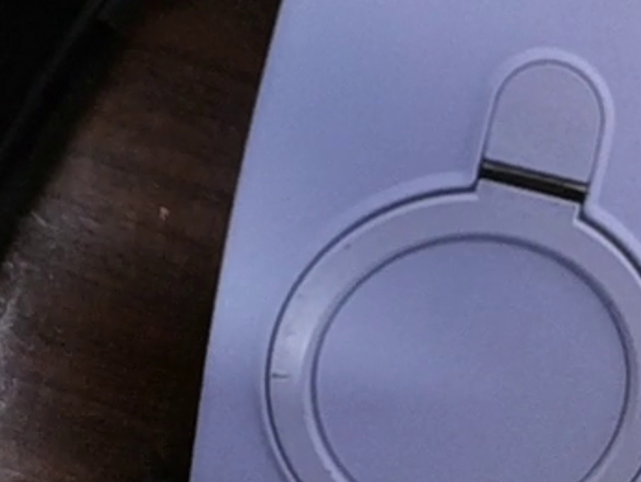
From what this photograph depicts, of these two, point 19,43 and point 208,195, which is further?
point 208,195

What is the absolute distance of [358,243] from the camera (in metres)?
0.075

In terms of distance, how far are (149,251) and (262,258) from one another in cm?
2.5

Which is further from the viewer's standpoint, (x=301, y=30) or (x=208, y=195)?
(x=208, y=195)

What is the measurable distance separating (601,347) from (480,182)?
27 millimetres

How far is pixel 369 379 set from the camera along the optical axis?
78 millimetres

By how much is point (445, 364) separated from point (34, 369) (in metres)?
0.064

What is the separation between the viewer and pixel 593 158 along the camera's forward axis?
0.231 ft

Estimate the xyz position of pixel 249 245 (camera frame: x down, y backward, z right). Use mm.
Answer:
(1, -77, -9)

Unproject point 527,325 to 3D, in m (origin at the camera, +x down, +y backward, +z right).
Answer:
(0.011, -0.075, 0.026)

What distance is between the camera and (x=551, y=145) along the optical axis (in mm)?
71

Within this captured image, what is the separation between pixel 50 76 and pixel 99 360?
44 mm

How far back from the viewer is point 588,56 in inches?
2.70

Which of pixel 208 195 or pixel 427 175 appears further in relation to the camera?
pixel 208 195

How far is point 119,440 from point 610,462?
77 millimetres

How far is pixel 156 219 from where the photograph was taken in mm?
92

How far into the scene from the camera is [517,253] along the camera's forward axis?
7.3 centimetres

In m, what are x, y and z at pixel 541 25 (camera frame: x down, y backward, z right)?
(-0.026, -0.069, 0.026)

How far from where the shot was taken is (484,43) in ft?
0.230

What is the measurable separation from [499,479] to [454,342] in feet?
0.070

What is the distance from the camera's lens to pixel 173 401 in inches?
3.94
